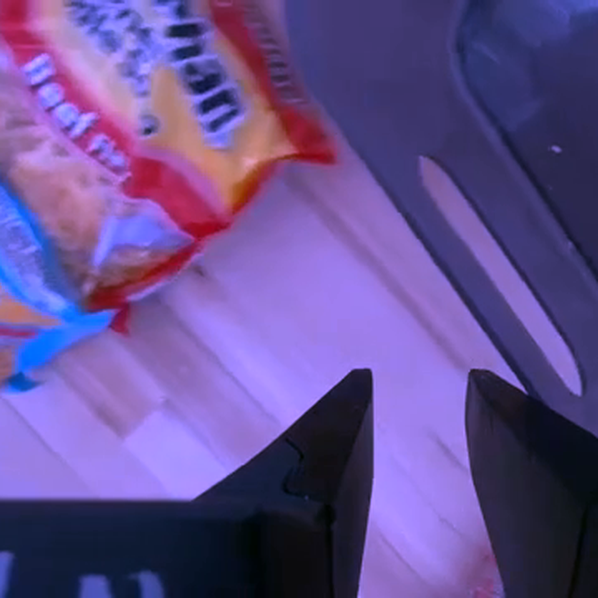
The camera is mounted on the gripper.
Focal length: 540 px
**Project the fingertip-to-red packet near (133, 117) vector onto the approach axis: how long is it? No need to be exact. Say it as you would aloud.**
seven centimetres

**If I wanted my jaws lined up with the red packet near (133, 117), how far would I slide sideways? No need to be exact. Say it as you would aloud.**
left eight centimetres

